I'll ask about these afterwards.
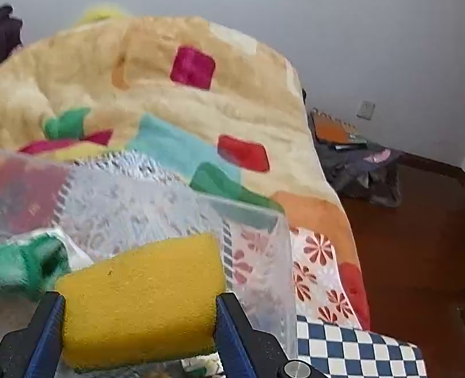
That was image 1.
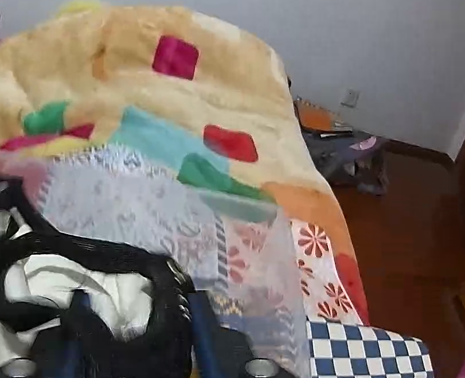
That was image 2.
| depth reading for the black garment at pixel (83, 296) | 9.7 centimetres |
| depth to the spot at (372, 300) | 104.3 centimetres |
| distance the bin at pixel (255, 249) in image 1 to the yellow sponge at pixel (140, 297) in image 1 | 15.2 centimetres |
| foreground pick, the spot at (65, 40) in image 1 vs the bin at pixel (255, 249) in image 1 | the bin at pixel (255, 249) in image 1 |
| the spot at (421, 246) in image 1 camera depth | 135.1 centimetres |
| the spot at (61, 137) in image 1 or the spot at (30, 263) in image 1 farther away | the spot at (61, 137) in image 1 |
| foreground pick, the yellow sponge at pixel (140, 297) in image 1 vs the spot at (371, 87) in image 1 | the yellow sponge at pixel (140, 297) in image 1 |
